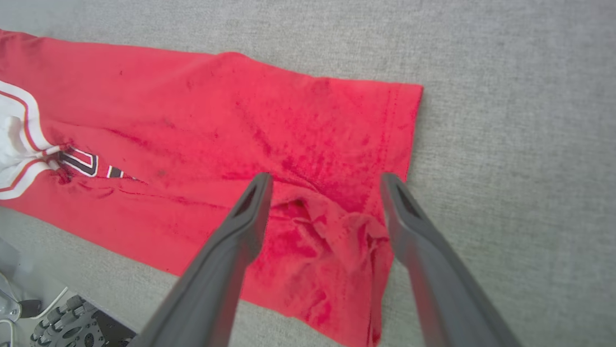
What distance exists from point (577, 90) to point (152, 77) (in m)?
0.272

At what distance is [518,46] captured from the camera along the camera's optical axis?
0.443ft

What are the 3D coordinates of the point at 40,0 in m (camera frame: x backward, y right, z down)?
(-0.355, -0.360, -0.232)

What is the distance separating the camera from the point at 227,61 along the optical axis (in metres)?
0.176

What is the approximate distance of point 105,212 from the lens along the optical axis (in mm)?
210

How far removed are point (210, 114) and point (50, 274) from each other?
226 mm

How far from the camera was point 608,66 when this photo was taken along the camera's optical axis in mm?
119

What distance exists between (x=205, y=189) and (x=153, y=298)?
9.2 centimetres

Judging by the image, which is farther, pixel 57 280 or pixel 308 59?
pixel 57 280

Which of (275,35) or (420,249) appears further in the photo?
(275,35)

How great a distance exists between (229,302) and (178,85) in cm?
17.3

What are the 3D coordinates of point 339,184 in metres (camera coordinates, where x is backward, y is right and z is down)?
(-0.151, 0.017, 0.006)

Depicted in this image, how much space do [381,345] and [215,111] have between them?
0.542 ft

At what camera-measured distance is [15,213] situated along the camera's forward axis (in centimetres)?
28.4

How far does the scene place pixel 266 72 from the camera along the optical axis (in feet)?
0.545

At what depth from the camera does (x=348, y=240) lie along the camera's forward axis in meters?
0.137

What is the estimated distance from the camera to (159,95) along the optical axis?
0.203 meters

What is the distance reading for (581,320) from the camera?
0.358 feet

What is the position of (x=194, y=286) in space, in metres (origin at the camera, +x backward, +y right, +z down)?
(-0.067, -0.027, 0.027)

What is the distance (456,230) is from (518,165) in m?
0.043

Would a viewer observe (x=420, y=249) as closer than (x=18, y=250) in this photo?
Yes

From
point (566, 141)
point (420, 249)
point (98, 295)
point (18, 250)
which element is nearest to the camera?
point (420, 249)

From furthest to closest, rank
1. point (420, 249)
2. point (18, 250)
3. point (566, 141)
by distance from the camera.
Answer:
point (18, 250)
point (566, 141)
point (420, 249)
